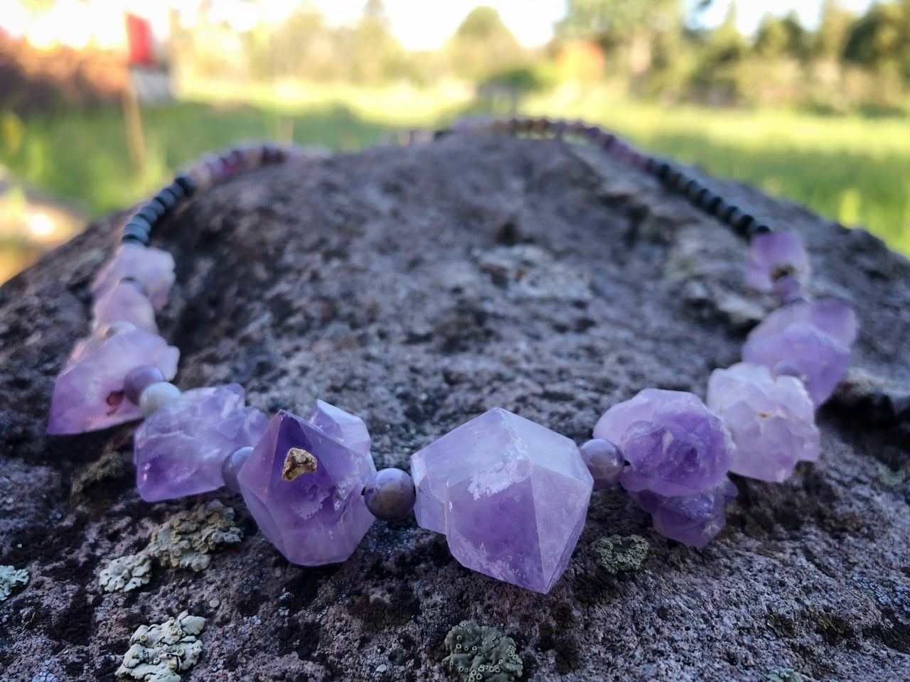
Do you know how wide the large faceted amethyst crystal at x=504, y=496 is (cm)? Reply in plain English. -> Best guess: 2.5 cm.
